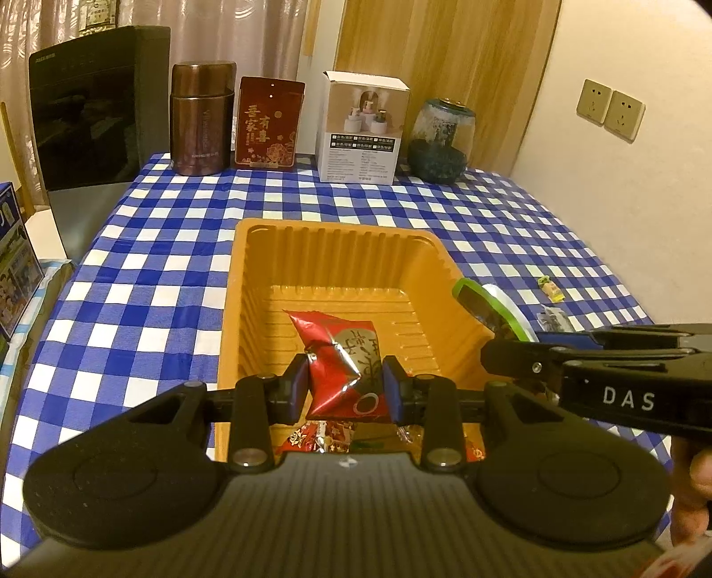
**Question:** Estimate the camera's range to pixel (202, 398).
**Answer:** 8.3 cm

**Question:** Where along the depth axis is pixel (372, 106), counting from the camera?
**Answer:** 48.4 cm

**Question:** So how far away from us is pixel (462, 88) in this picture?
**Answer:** 61.2 cm

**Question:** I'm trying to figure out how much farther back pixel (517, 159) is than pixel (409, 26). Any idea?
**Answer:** 25.7 cm

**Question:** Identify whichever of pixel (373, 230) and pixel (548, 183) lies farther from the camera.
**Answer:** Pixel (548, 183)

